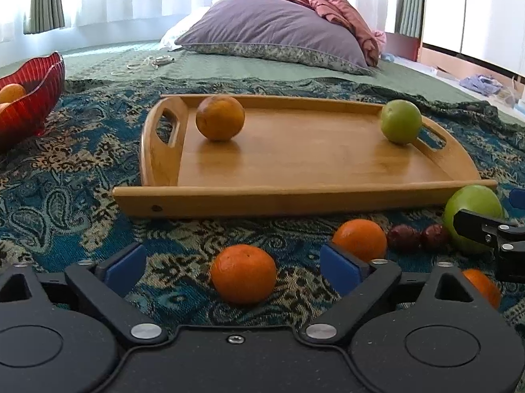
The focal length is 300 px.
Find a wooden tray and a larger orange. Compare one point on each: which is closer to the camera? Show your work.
Wooden tray: at (302, 156), depth ~ 29.7 cm
Larger orange: at (242, 271), depth ~ 14.7 cm
Compare the depths: 14.7 < 29.7
Answer: larger orange
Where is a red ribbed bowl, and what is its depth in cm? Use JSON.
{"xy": [4, 131], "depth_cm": 27.4}
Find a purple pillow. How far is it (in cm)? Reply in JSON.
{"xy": [244, 24], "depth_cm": 92.7}
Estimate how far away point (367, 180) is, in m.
0.262
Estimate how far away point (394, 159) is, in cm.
30.4
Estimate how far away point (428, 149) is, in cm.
31.9
